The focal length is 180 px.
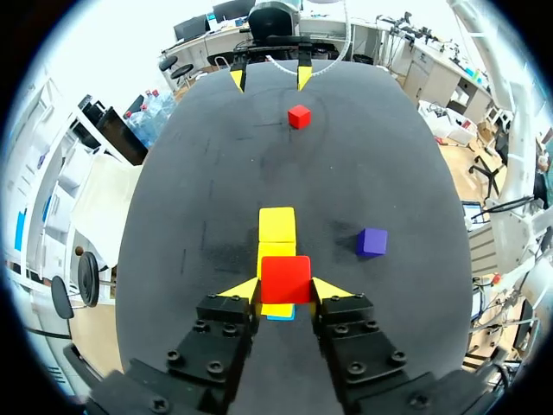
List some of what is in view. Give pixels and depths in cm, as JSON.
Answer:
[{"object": "purple cube", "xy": [373, 242], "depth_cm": 19.7}, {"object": "yellow cubes", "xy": [278, 226], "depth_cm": 15.3}, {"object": "red cube", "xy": [287, 278], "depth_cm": 10.5}]

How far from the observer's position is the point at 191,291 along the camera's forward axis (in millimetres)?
219

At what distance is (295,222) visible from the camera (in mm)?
248

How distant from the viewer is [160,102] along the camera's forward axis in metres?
1.215

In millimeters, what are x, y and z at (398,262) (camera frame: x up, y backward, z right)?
(-71, -212, 159)

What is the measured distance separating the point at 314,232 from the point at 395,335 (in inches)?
7.66

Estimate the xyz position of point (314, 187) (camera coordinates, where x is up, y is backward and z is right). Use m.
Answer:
(0.036, -0.266, 0.044)

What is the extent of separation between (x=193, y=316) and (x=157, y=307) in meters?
0.073

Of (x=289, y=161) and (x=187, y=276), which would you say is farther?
(x=289, y=161)

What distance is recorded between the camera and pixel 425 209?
237 millimetres

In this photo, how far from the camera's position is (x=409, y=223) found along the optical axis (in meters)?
0.232

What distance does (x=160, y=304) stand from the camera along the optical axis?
21.0 centimetres

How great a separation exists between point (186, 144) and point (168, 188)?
0.110 meters

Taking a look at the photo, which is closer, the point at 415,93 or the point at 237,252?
the point at 237,252

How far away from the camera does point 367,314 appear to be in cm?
6.9

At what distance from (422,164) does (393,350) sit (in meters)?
0.345

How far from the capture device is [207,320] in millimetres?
69

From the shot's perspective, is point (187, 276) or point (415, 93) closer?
point (187, 276)
